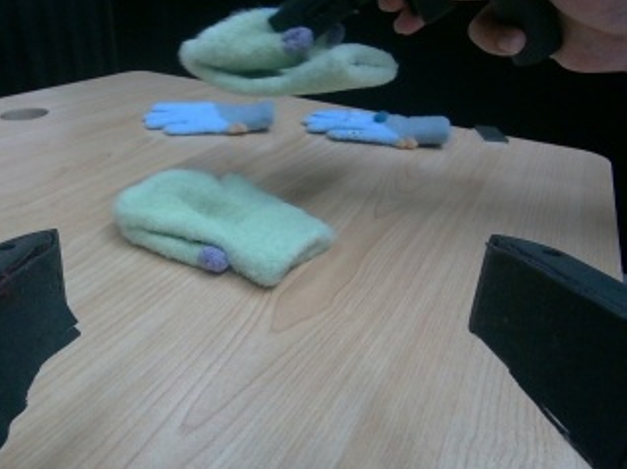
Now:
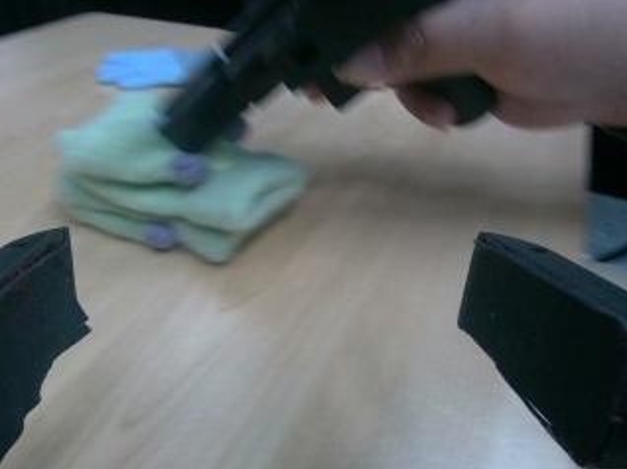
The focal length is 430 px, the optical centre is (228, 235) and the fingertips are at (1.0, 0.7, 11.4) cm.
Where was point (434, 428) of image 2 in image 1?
[496, 454]
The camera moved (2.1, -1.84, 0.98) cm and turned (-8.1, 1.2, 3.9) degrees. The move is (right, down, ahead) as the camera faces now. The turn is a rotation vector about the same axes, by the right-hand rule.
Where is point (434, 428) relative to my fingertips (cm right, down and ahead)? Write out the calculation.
In image 1: (496, 454)
Lens distortion: small
Corrected for the turn = (496, 454) rotated by (8.1, -1.2, -3.9) degrees = (481, 363)
Parallax in y = 363 − 428 = -65 px
Pixels from centre = 363 − 235 = 128 px
Depth = (focal length × move down − pixels from centre × move ahead) / parallax = (430 × (-1.84) − 128 × 0.98) / (-65) = (-791.2 − 125.44) / (-65) = -916.64 / (-65) = 14.1 cm
Right of the camera = (x − centre x) × depth / focal length = (434 − 228) × 14.1 / 430 = 6.8 cm
Down from the camera = (y − centre y) × depth / focal length = (428 − 235) × 14.1 / 430 = 6.3 cm
From the fingertips = (right, down, depth) − fingertips = (6.8, 6.3, 14.1) − (1.0, 0.7, 11.4) = (5.8, 5.6, 2.7) cm
If I closed now, would that point be between the fingertips? no
